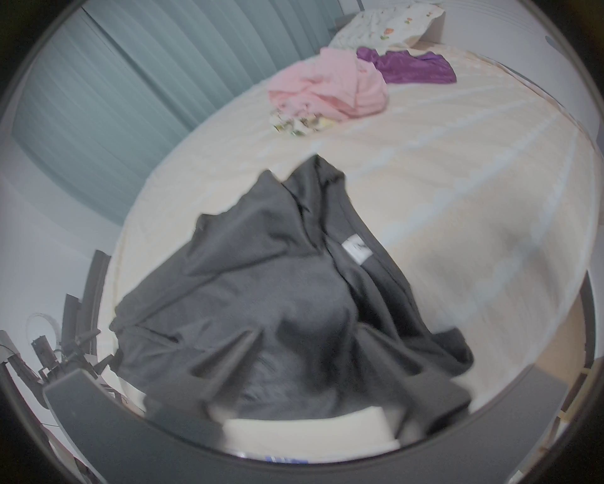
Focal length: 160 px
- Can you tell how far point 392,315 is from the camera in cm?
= 10
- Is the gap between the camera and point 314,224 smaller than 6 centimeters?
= No
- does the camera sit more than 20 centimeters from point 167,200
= Yes
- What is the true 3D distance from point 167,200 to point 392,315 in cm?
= 57
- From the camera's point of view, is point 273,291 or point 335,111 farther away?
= point 335,111
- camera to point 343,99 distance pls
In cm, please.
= 17
